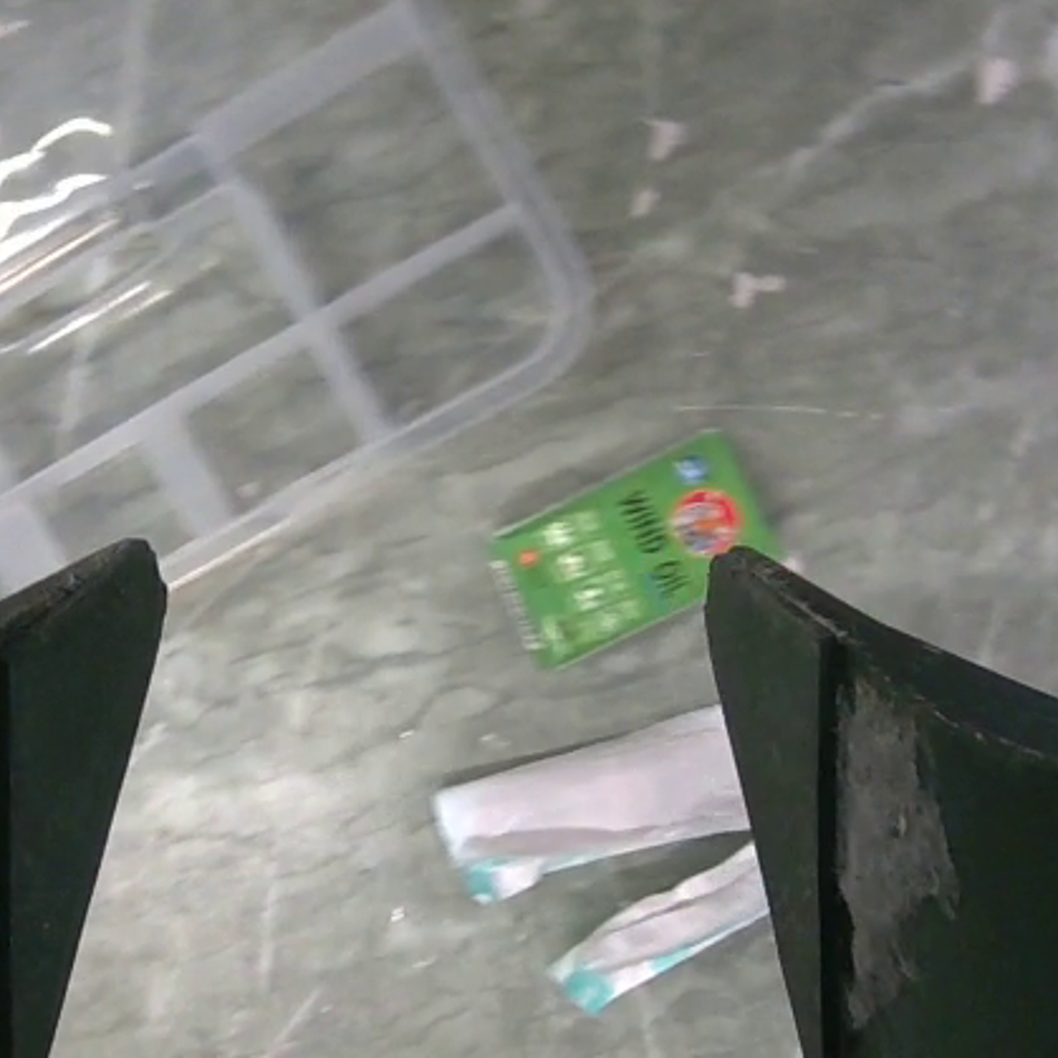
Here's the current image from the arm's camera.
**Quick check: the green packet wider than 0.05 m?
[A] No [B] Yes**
[A]

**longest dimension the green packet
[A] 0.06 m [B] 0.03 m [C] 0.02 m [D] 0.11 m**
[A]

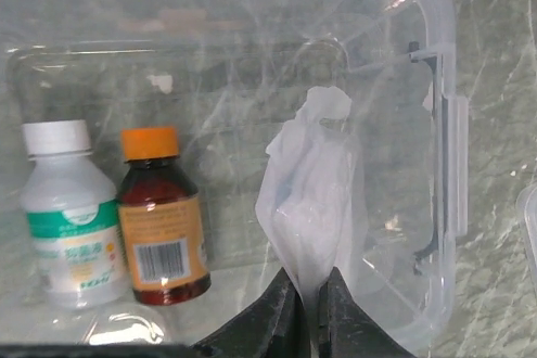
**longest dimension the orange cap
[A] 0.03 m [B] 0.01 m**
[A]

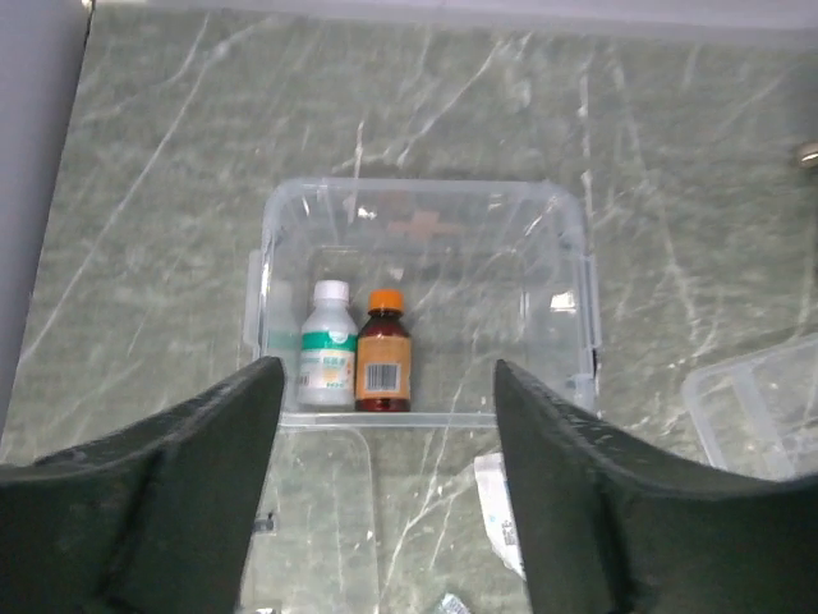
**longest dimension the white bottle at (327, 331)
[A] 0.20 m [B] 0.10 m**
[B]

